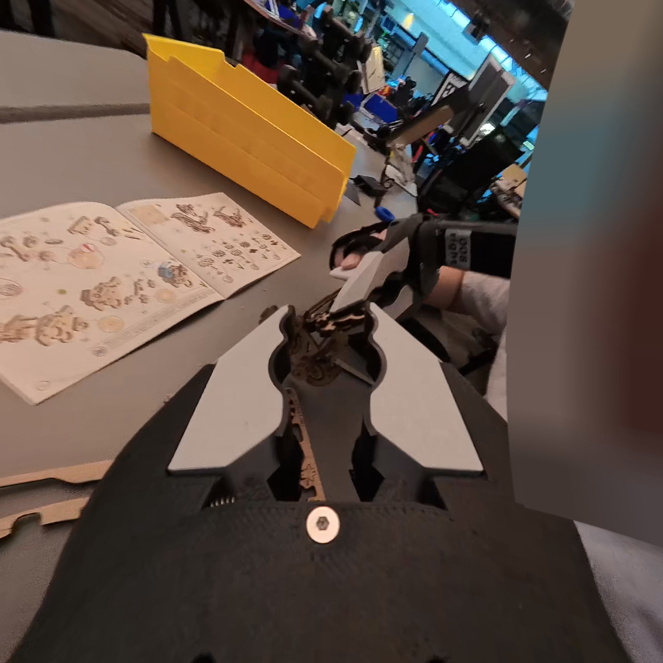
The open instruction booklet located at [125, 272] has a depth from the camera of 8.9 in.
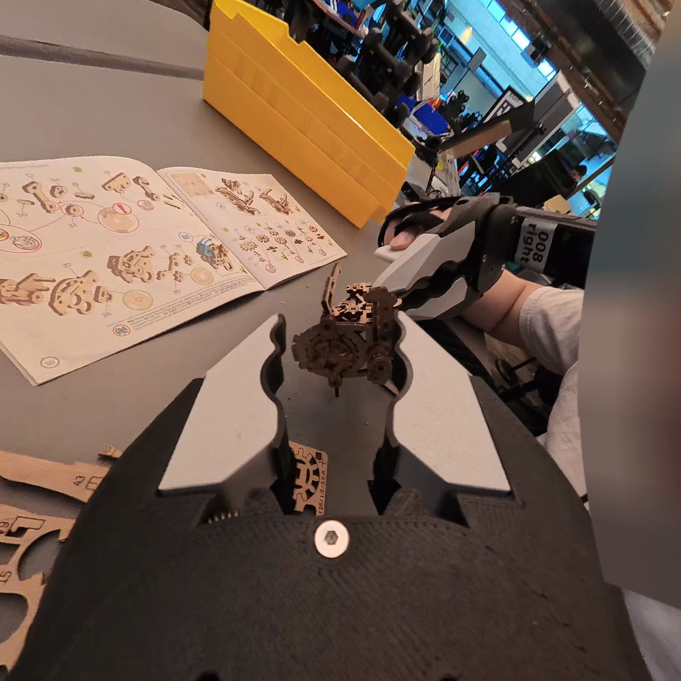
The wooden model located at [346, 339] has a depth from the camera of 6.5 in.
